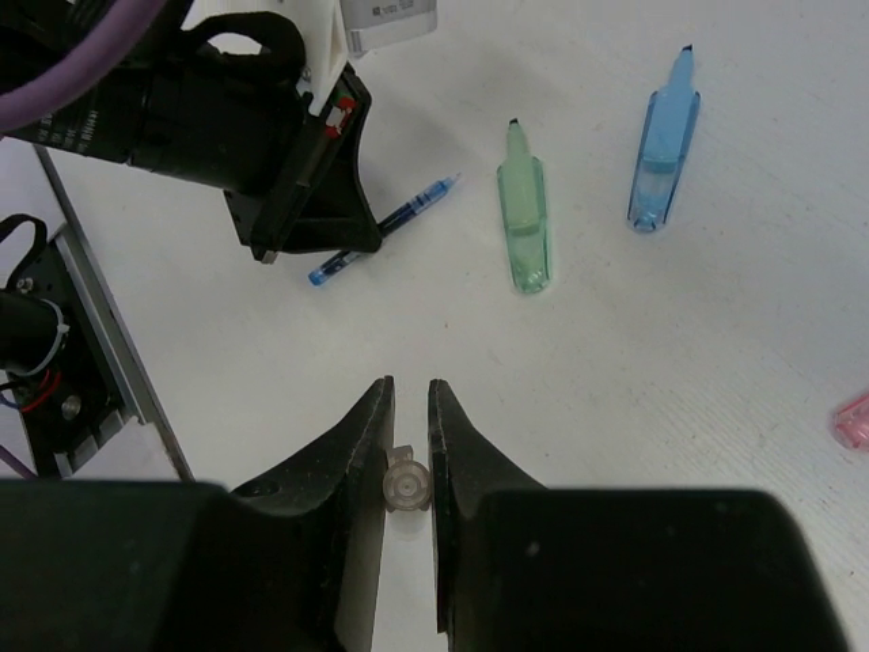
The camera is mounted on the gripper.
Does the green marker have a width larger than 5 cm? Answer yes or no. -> no
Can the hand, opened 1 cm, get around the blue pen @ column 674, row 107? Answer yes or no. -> no
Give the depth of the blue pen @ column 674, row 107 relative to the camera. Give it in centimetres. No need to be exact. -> about 29 cm
